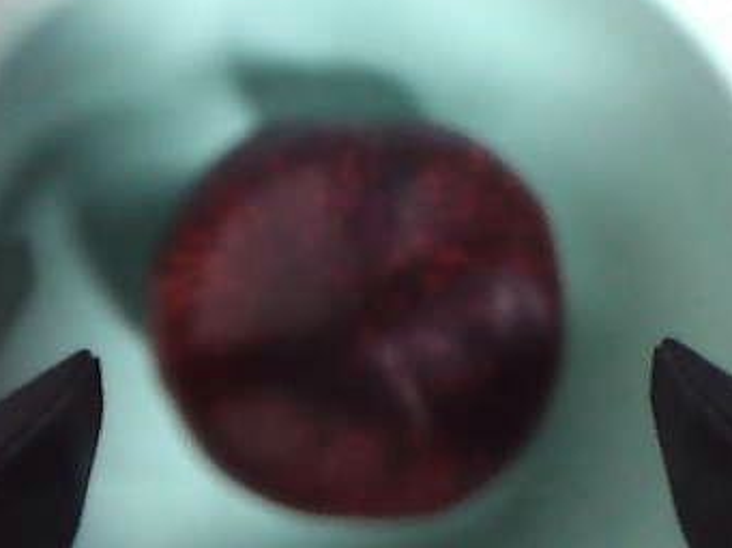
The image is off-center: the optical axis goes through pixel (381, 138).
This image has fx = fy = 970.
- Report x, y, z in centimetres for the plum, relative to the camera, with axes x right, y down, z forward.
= [-0.3, 2.2, 11.6]
